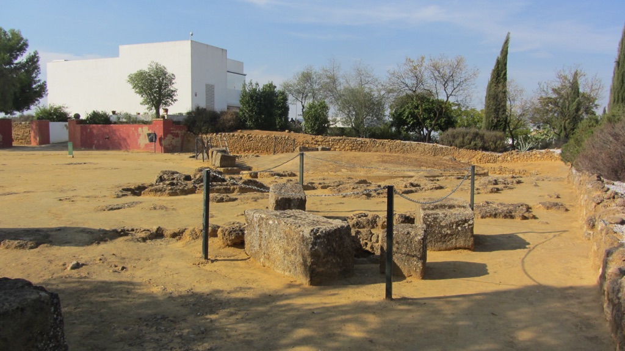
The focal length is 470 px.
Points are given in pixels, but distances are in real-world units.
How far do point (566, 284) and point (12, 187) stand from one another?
13390 millimetres

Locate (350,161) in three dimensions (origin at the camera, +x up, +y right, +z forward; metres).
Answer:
(0.65, 1.77, 22.03)

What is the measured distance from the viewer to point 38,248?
6.35 meters

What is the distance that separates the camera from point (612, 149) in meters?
12.7

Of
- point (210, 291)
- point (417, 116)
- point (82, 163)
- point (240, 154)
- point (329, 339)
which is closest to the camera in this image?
point (329, 339)

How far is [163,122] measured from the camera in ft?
98.3

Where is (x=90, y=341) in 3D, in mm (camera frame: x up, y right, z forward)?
(-1376, -1840, 3867)

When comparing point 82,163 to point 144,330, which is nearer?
point 144,330

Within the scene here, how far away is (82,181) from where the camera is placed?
14570mm

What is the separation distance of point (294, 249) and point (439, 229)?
8.79 ft

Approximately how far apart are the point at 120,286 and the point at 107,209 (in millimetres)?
4621

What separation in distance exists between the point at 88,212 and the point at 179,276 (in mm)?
4512

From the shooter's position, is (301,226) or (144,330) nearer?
(144,330)

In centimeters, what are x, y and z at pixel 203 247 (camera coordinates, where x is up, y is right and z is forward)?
(-98, -148, 635)

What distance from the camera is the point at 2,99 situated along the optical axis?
3148 cm

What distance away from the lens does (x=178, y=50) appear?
140 feet

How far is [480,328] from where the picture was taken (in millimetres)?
4359

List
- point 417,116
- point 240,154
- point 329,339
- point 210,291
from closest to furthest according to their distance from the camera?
1. point 329,339
2. point 210,291
3. point 240,154
4. point 417,116

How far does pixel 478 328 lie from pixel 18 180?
48.5 feet

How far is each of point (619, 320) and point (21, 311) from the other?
433cm

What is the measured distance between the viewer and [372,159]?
2273cm

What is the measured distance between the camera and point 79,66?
4712 cm

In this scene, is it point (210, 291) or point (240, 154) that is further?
point (240, 154)
